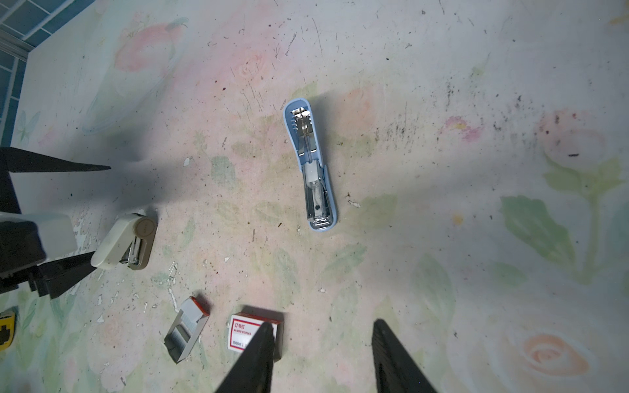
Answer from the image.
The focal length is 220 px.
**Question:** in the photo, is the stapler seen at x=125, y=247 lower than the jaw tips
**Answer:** no

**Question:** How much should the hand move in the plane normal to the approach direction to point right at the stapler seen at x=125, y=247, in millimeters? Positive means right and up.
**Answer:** (-225, -70)

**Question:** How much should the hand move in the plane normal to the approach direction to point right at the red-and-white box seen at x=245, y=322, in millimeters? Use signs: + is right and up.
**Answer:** (-68, -98)

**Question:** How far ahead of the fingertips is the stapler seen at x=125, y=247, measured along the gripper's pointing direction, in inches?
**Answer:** 6

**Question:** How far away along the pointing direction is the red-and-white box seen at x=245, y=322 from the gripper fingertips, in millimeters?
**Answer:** 79

